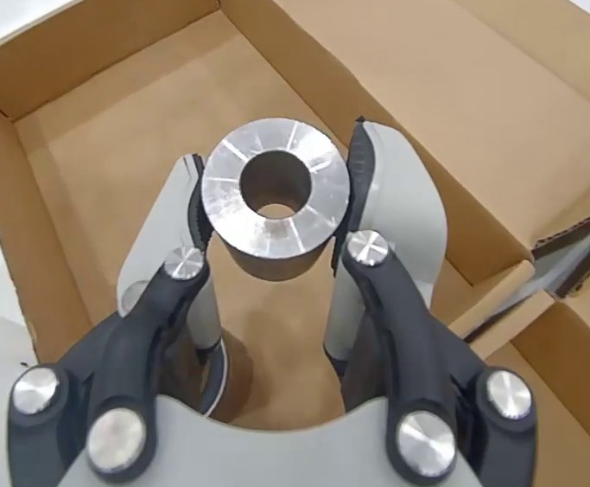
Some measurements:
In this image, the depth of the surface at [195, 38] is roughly 33.1 centimetres.
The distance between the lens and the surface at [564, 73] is 31.8 centimetres.
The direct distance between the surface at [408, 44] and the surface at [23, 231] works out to 27.5 centimetres.
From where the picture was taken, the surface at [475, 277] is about 24.3 centimetres away.
